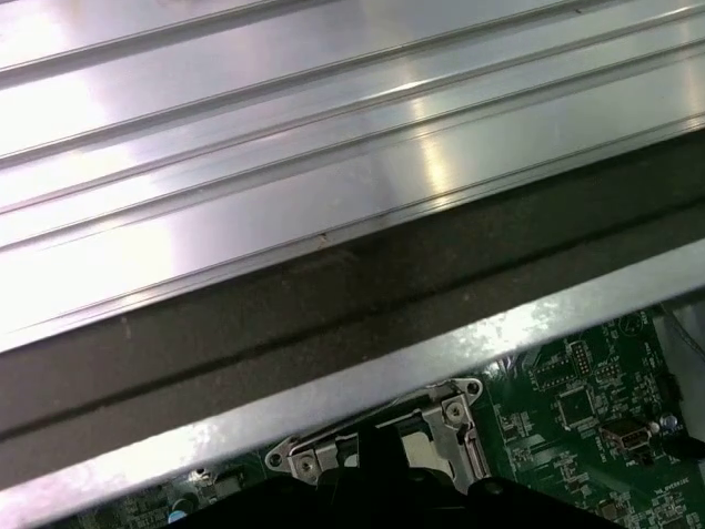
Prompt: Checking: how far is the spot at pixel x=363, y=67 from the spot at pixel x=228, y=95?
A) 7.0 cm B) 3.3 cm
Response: A) 7.0 cm

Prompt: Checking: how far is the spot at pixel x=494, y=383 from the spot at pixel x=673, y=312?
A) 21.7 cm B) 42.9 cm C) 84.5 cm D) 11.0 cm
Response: D) 11.0 cm

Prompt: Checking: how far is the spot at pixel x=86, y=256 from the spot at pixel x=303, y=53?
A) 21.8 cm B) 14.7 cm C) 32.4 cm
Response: B) 14.7 cm

